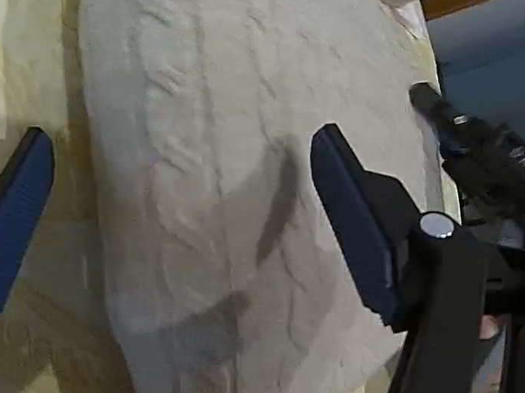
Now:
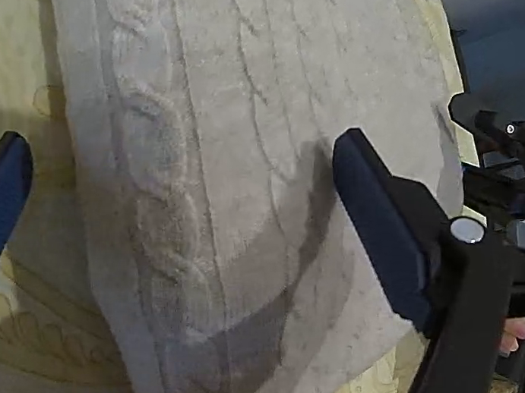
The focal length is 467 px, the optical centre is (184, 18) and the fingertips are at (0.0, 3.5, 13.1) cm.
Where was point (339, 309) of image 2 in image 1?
[321, 331]
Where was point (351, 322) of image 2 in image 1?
[332, 346]
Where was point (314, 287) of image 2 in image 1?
[300, 310]
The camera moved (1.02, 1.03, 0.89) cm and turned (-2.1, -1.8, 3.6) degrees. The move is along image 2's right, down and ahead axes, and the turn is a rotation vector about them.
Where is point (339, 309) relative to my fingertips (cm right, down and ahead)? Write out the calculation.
In image 1: (321, 331)
Lens distortion: too large to triangulate
Estimated depth: about 11.6 cm
Right of the camera: about 4.7 cm
Down from the camera: about 8.8 cm
From the fingertips = (right, down, depth) - fingertips = (4.7, 8.8, 11.6) - (0.0, 3.5, 13.1) = (4.7, 5.3, -1.5) cm
Is that point where the fingertips would close? no
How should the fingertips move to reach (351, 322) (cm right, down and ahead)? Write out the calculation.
In image 1: (332, 346)
Lens distortion: too large to triangulate
Estimated depth: about 11.9 cm
Right of the camera: about 5.3 cm
Down from the camera: about 9.7 cm
From the fingertips = (right, down, depth) - fingertips = (5.3, 9.7, 11.9) - (0.0, 3.5, 13.1) = (5.3, 6.2, -1.2) cm
Is that point where the fingertips would close? no
